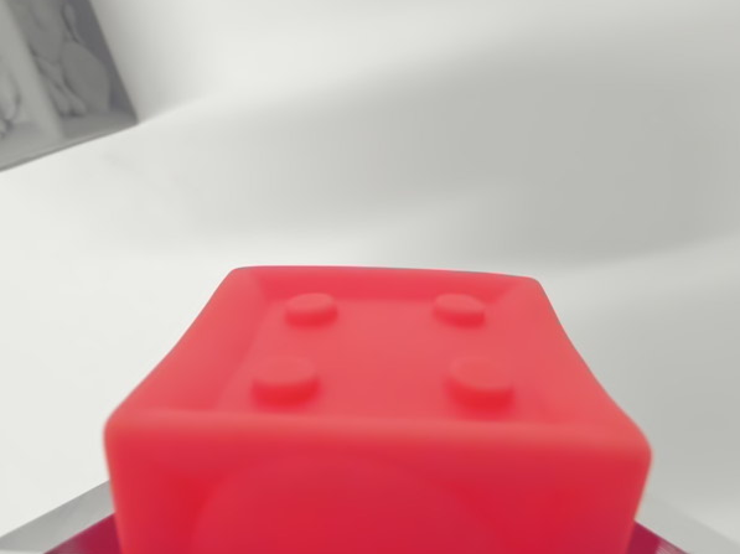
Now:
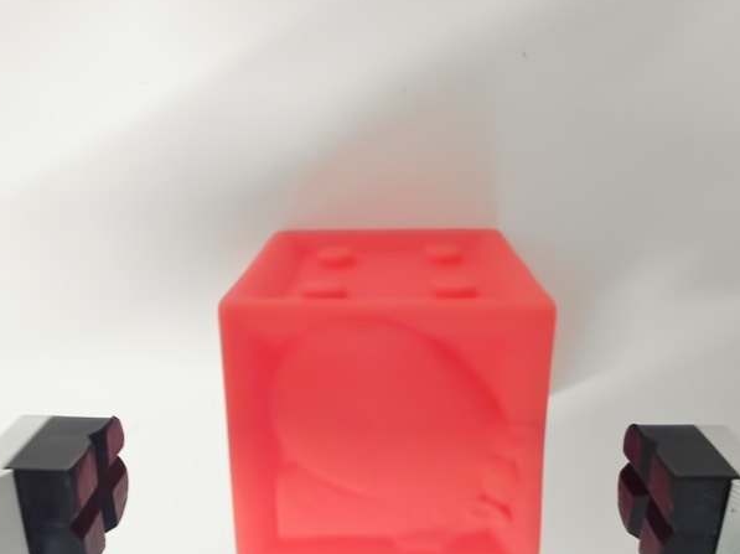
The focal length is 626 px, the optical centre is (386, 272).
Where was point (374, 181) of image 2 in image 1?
[643, 275]
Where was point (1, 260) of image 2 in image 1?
[398, 261]
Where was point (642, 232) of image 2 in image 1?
out of view
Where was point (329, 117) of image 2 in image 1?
[632, 232]
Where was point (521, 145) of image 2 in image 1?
[735, 279]
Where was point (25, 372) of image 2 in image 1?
hidden
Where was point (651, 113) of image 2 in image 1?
out of view
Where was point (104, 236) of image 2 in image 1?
[468, 263]
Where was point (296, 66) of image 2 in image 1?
[627, 199]
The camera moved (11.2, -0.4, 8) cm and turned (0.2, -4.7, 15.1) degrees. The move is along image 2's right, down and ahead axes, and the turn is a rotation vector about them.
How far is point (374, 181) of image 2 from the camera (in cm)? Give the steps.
In image 1: (643, 275)
Lens distortion: small
Corrected for the turn = (643, 275) rotated by (-0.2, 4.7, -15.1) degrees = (696, 201)
Shift in x = 696 − 374 = 322 px
Pixels from centre = 696 − 386 = 310 px
Depth = (focal length × move right − pixels from centre × move ahead) ÷ shift = (626 × 11.2 − 310 × 8) ÷ 322 = (7011.2 − 2480) ÷ 322 = 4531.2 ÷ 322 = 14.1 cm
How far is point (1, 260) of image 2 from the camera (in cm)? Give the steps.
In image 1: (398, 261)
Lens distortion: small
Corrected for the turn = (398, 261) rotated by (-0.2, 4.7, -15.1) degrees = (446, 254)
Shift in x = 446 − 1 = 445 px
Pixels from centre = 446 − 386 = 60 px
Depth = (focal length × move right − pixels from centre × move ahead) ÷ shift = (626 × 11.2 − 60 × 8) ÷ 445 = (7011.2 − 480) ÷ 445 = 6531.2 ÷ 445 = 14.7 cm
